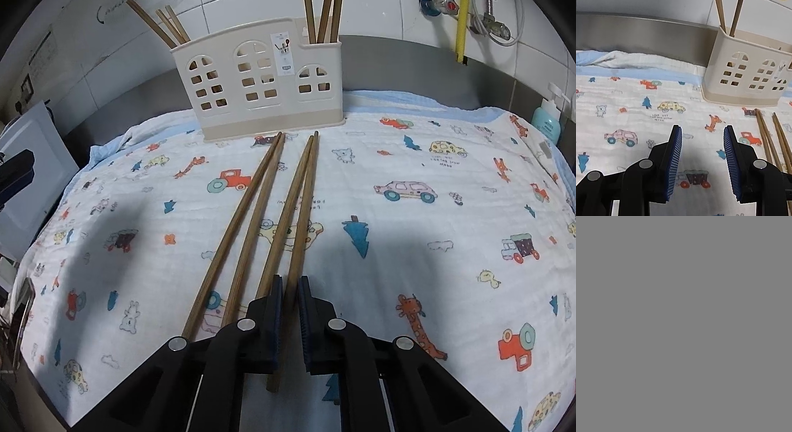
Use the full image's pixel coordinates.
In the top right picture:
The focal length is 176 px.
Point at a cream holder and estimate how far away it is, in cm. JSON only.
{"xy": [747, 72], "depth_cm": 32.2}
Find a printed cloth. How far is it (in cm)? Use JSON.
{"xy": [586, 130], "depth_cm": 22.1}
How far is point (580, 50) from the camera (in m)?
0.34
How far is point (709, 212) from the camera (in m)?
0.18
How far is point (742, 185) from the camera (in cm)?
7.0
